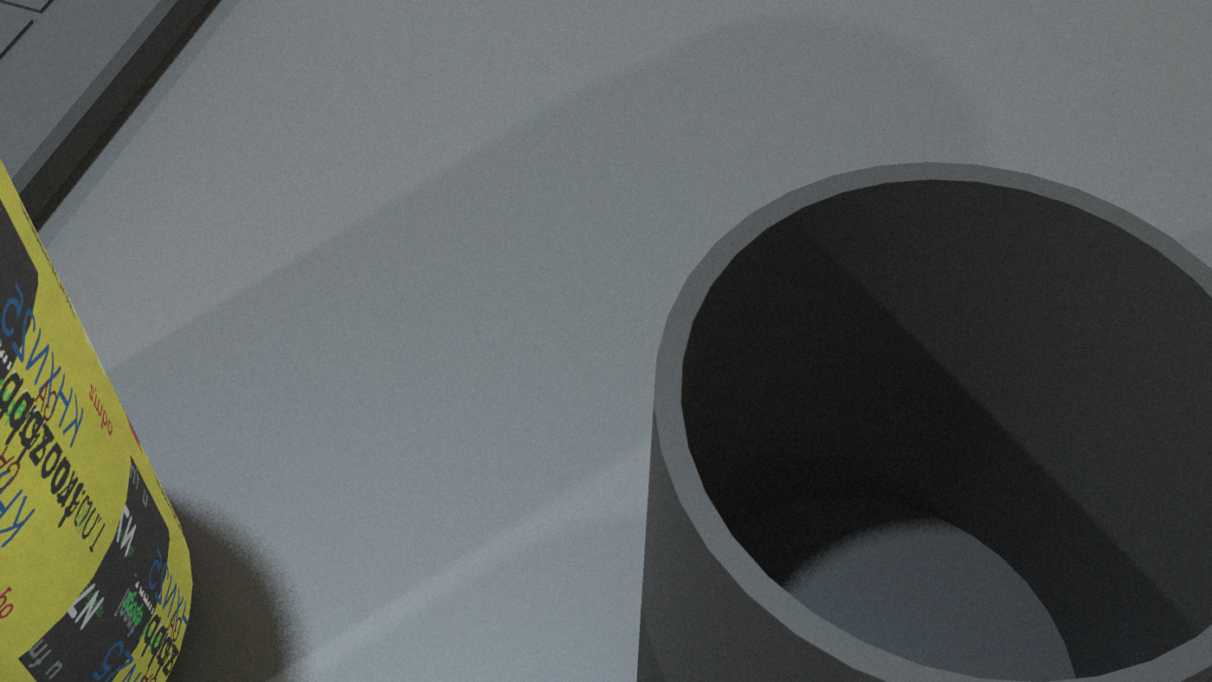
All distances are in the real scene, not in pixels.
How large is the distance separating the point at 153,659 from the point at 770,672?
0.350 feet

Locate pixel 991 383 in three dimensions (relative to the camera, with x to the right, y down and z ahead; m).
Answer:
(0.057, 0.006, 0.205)

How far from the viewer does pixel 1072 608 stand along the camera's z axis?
21.9 centimetres

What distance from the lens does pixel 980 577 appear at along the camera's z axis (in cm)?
23.1

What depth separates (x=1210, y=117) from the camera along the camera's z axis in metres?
0.301

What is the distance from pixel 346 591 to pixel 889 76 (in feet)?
0.537

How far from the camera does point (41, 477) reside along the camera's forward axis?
0.168 meters

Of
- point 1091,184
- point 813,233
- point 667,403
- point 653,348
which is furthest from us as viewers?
point 1091,184

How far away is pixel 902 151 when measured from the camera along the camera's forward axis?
0.294m

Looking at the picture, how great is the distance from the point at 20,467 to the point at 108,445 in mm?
24

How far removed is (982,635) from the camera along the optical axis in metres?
0.225

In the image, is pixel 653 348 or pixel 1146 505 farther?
pixel 653 348

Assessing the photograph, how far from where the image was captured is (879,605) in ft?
0.747

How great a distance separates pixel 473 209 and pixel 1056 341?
0.429ft

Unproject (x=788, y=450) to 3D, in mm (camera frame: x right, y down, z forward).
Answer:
(29, 18, 223)

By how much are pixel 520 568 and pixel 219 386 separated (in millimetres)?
68

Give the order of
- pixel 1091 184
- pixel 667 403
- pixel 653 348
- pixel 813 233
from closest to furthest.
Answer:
pixel 667 403 → pixel 813 233 → pixel 653 348 → pixel 1091 184

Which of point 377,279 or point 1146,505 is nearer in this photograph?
point 1146,505

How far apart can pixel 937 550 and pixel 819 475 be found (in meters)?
0.024

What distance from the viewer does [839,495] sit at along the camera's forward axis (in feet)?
0.784

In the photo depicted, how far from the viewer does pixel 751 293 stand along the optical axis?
17.9cm

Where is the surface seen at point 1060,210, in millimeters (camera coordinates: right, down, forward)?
(57, -16, 174)
